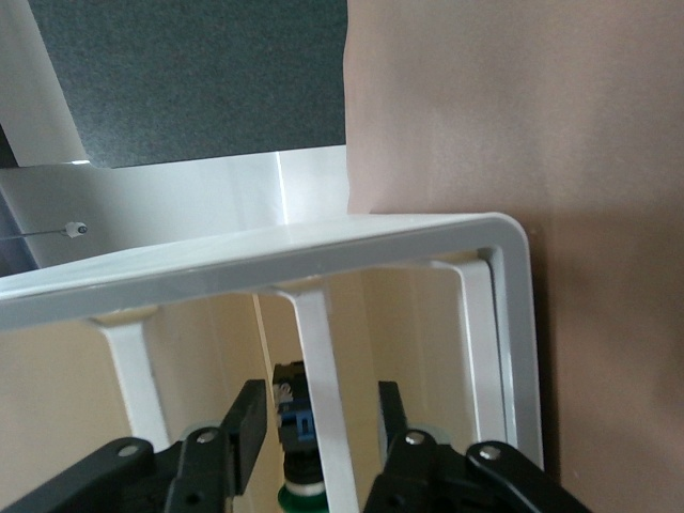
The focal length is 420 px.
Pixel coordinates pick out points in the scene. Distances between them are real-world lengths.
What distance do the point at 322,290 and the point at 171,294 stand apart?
5.4cm

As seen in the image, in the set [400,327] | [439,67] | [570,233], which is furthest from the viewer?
[439,67]

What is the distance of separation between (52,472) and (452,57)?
27.8 centimetres

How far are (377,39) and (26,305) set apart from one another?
1.084 ft

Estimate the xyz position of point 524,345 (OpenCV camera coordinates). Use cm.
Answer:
(7.1, 3.4, 16.5)

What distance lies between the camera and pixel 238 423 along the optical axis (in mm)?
129

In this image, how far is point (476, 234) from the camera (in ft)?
0.517

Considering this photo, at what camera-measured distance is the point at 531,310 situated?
16.3 centimetres

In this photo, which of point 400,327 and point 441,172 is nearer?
point 400,327

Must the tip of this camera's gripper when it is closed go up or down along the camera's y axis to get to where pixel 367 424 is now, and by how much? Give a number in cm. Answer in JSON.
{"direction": "down", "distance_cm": 2.0}

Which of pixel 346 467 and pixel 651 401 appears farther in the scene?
pixel 346 467

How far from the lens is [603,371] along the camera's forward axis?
14.0 centimetres

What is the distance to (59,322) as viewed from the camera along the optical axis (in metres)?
0.143

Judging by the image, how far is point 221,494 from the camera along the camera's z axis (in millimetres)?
88

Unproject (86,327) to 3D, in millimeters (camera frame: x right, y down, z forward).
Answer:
(-99, 25, 157)

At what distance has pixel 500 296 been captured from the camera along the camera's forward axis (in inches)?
6.43

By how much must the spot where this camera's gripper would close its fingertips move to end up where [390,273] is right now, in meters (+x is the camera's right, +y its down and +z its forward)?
(0.033, -0.056, 0.045)

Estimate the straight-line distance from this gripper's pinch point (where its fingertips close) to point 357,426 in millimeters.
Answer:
44

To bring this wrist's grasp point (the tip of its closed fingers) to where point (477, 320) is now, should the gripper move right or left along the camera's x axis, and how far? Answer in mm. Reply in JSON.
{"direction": "right", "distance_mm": 63}

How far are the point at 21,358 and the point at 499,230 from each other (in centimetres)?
19.6

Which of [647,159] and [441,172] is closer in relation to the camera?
[647,159]

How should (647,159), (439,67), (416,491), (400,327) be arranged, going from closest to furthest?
(416,491) < (647,159) < (400,327) < (439,67)

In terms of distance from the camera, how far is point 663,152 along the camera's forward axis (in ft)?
0.351

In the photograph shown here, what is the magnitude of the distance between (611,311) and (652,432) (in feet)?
0.120

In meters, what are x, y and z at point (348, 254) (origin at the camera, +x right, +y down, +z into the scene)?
(0.001, -0.002, 0.153)

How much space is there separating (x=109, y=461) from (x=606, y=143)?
16.6cm

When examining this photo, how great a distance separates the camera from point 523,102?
16.4 centimetres
